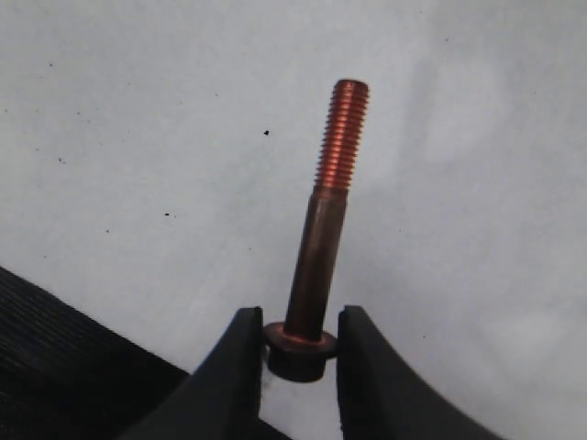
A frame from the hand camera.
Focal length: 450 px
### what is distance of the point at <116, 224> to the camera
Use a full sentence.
From the viewpoint of this photo, the point at <116, 224> is 19.9 centimeters away.

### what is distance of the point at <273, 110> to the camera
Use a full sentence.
From the viewpoint of this photo, the point at <273, 110> is 18.8 centimeters away.

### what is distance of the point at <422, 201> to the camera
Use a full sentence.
From the viewpoint of this photo, the point at <422, 201> is 19.4 centimeters away.

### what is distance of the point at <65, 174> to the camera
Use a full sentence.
From the viewpoint of this photo, the point at <65, 174> is 19.5 centimeters away.

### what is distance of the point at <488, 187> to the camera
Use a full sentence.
From the viewpoint of this photo, the point at <488, 187> is 19.3 centimeters away.

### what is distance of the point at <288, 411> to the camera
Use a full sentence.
From the viewpoint of this photo, the point at <288, 411> is 21.5 centimeters away.

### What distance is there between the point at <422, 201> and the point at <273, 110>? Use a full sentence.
The direct distance between the point at <422, 201> and the point at <273, 110> works out to 7.5 centimeters.

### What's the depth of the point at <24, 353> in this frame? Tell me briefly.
The depth of the point at <24, 353> is 20.6 centimeters.

